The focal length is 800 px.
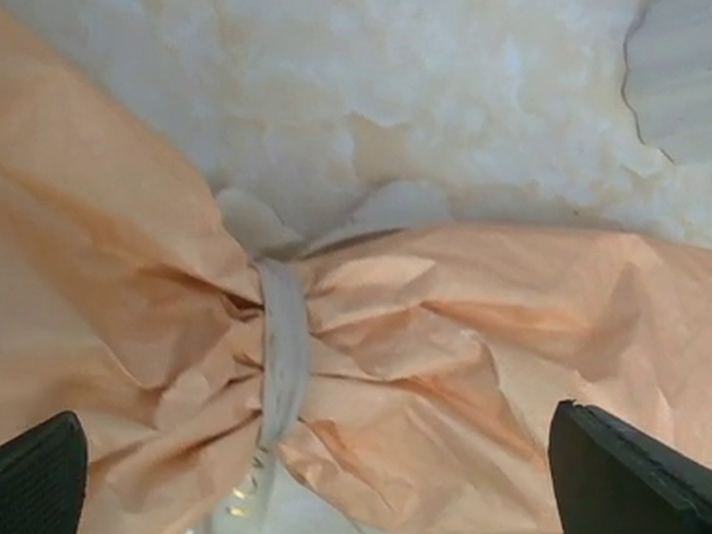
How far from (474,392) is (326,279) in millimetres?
63

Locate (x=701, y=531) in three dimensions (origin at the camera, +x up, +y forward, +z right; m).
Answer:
(-0.030, 0.091, 0.040)

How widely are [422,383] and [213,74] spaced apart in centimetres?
13.3

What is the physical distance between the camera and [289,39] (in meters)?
0.305

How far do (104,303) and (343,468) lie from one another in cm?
9.1

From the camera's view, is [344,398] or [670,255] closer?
[344,398]

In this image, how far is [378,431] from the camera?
0.253 metres

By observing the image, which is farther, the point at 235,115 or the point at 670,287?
the point at 670,287

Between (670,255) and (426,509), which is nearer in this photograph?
(426,509)

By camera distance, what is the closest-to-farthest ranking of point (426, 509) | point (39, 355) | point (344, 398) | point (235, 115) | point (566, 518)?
point (566, 518) → point (39, 355) → point (344, 398) → point (426, 509) → point (235, 115)

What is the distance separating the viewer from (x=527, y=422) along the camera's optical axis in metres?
0.265

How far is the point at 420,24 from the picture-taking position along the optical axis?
1.095 ft

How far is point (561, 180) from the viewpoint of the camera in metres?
0.373

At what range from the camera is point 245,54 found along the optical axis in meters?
0.296

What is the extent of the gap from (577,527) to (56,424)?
90mm

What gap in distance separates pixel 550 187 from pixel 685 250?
6.4cm

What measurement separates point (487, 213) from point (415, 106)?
5.7 centimetres

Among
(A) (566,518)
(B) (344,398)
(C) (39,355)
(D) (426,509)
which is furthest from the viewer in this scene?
(D) (426,509)

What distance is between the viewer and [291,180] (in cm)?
30.6

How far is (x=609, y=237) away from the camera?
32.4 cm

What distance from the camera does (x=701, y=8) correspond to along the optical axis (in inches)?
14.17

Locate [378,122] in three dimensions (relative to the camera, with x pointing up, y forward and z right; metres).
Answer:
(0.057, 0.324, 0.008)

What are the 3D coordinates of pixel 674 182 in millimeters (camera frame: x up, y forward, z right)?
(42, 410, 160)
